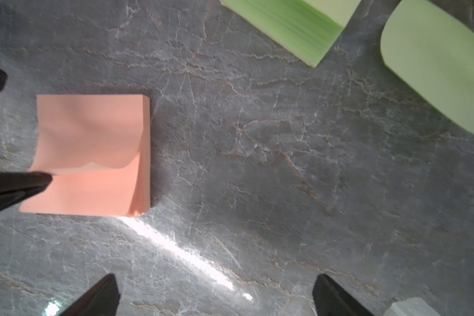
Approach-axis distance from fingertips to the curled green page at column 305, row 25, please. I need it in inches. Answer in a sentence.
Counting only the direction the gripper points, the curled green page at column 305, row 25 is ahead of the jaw tips by 2.9 in.
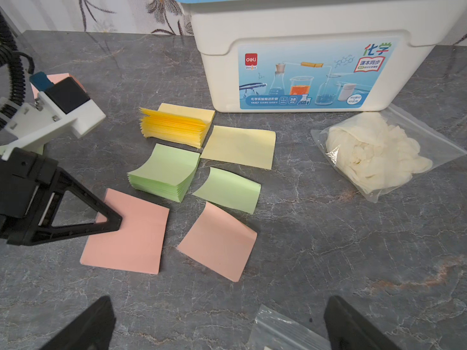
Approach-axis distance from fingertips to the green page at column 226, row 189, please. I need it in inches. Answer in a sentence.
Counting only the direction the gripper points, the green page at column 226, row 189 is ahead of the jaw tips by 7.9 in.
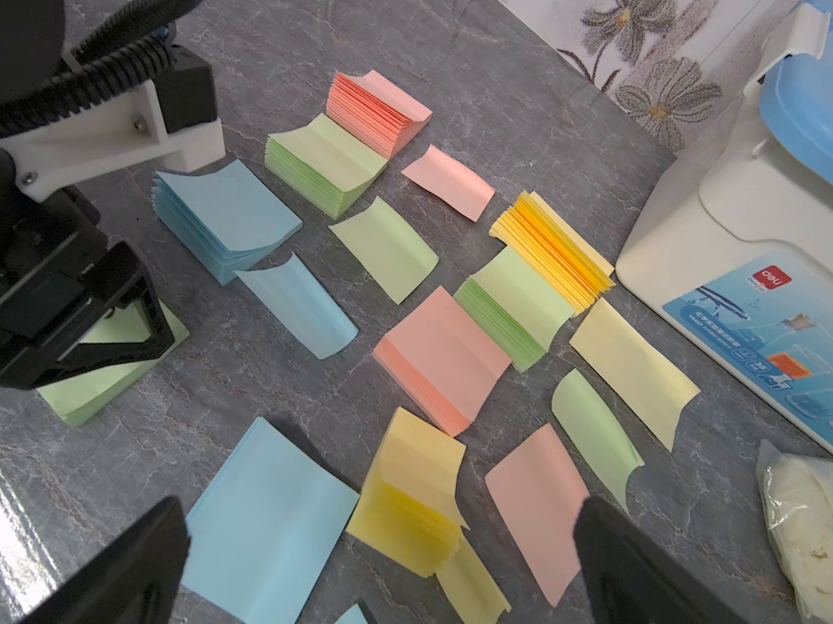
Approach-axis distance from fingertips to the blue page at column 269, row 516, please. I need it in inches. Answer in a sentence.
Counting only the direction the gripper points, the blue page at column 269, row 516 is ahead of the jaw tips by 3.3 in.
